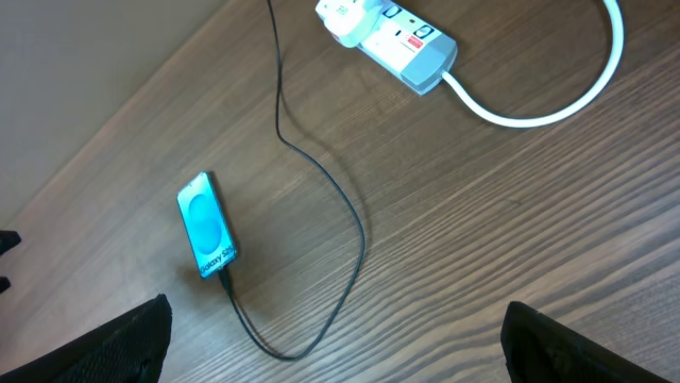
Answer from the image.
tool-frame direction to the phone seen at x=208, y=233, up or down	down
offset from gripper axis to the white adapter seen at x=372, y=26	4.0 centimetres to the right / 7.9 centimetres up
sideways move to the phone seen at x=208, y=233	18.0 centimetres to the left
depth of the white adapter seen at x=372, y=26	41.3 centimetres
